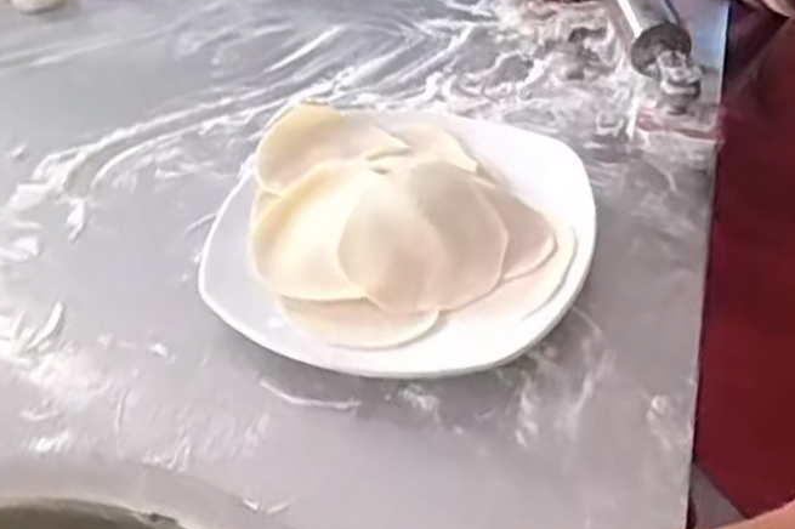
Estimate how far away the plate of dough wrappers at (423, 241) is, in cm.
48.3
